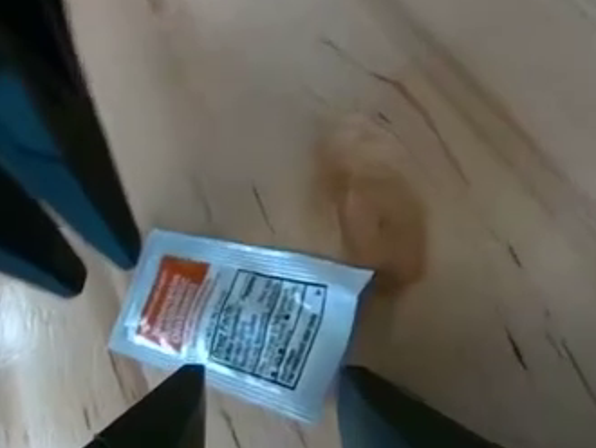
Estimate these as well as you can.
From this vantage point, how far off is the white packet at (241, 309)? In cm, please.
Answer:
10.7
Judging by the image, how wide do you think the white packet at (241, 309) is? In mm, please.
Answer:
27
